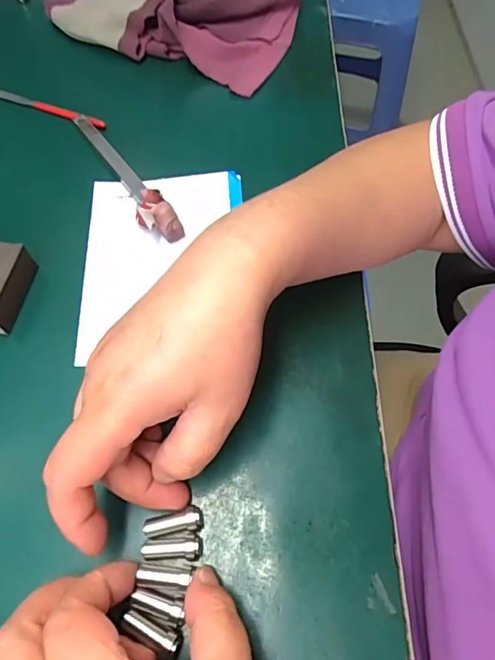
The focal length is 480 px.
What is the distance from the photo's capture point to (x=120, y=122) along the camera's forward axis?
1.407 feet

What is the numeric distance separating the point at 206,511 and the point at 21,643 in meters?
0.090

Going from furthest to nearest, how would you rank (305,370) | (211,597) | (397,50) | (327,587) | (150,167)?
(397,50) > (150,167) > (305,370) > (327,587) > (211,597)

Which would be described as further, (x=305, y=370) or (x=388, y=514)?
(x=305, y=370)

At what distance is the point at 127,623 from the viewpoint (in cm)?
21.8

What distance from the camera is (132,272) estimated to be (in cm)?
30.8

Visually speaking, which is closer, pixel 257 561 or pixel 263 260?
pixel 263 260

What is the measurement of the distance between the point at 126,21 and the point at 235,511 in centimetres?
40.5

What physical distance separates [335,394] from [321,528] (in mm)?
70

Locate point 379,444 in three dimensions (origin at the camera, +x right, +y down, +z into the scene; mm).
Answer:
(71, 61, 257)

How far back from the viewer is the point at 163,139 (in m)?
0.428

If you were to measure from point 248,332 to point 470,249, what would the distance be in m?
0.179

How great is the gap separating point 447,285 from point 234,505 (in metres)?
0.327

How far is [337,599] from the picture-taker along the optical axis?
0.225m

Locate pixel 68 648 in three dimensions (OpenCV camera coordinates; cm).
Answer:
(-6.2, 11.0, 17.5)

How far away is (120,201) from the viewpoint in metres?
0.335

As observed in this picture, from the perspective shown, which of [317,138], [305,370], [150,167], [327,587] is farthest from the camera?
[150,167]

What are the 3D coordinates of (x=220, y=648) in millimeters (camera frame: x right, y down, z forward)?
(-10, 121, 189)

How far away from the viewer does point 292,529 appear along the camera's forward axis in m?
0.238

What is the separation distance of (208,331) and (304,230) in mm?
70

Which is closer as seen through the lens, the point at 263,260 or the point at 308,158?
the point at 263,260

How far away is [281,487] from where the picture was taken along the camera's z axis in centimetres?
24.7

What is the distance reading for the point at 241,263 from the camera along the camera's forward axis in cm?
20.5
